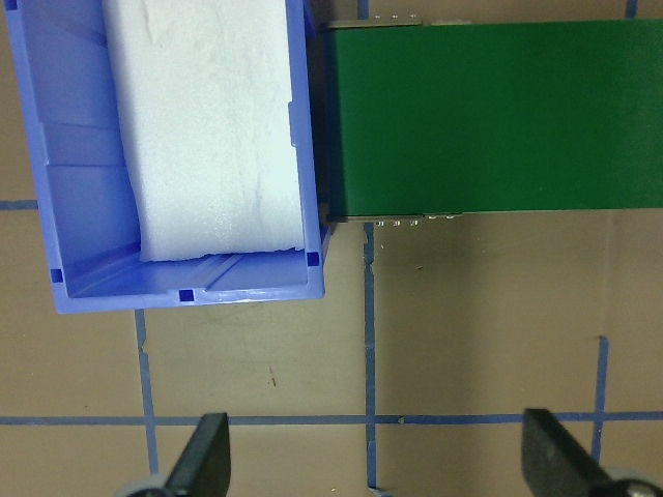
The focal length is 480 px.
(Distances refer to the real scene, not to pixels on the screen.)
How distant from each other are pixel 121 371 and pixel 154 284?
0.19 metres

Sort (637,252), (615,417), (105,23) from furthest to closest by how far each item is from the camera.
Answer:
(615,417), (637,252), (105,23)

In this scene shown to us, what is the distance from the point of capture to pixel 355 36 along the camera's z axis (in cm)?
38.1

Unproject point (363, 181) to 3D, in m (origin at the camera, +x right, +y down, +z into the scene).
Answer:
(0.024, -0.057, 0.400)

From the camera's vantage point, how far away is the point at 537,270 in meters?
0.48

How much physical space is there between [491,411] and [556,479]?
0.42 m

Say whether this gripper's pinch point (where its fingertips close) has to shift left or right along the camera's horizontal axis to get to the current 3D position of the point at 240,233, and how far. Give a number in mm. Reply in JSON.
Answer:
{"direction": "left", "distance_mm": 100}

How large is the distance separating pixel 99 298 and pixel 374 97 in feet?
0.86

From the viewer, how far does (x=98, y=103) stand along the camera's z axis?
1.343 feet

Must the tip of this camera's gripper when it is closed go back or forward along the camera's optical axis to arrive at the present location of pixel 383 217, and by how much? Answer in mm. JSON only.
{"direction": "forward", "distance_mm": 244}

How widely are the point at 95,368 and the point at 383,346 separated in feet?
1.02

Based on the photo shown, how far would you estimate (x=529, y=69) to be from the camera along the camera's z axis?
382 mm

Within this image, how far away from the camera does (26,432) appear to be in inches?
21.00

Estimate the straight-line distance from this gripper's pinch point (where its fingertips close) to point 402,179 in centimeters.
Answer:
27.0

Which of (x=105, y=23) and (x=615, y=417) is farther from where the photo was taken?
(x=615, y=417)

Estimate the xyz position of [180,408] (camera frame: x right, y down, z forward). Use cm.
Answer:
(-16.7, 17.2, 52.2)

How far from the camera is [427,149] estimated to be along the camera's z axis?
0.40 metres

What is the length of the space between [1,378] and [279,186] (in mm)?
380

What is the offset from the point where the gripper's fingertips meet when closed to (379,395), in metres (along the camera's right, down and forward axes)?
(0.036, 0.096, 0.350)

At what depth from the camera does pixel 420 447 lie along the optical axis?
520 millimetres

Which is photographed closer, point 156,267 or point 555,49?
point 555,49

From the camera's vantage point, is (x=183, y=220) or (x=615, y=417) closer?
(x=183, y=220)

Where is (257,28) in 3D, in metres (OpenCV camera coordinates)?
(-0.067, -0.193, 0.417)

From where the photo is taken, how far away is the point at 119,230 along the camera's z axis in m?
0.43

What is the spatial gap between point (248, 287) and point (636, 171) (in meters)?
0.33

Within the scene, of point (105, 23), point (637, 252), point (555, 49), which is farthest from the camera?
point (637, 252)

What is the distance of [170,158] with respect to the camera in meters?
0.44
